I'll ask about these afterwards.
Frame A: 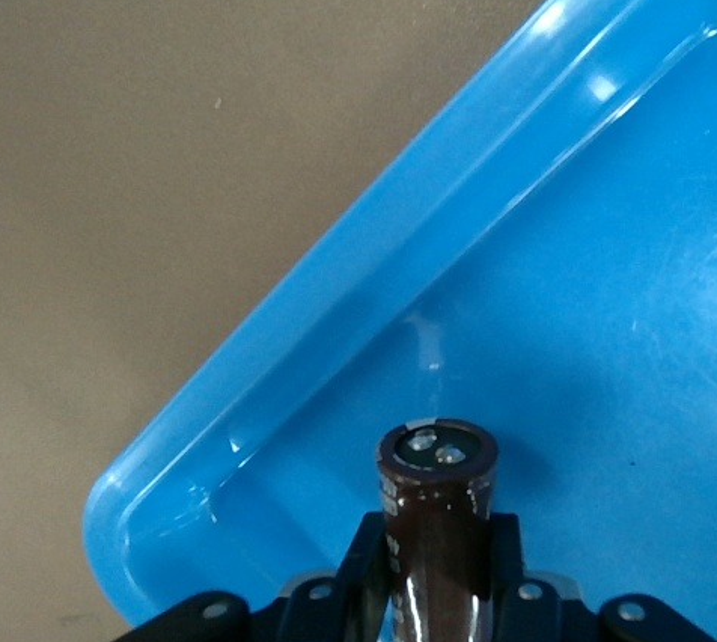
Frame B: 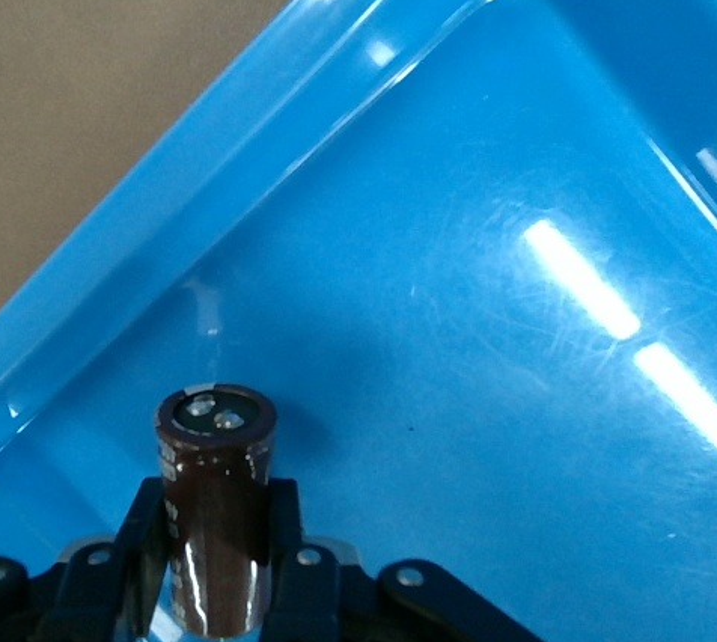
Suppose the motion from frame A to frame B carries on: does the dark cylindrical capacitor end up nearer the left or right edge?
left

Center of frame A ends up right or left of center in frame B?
left

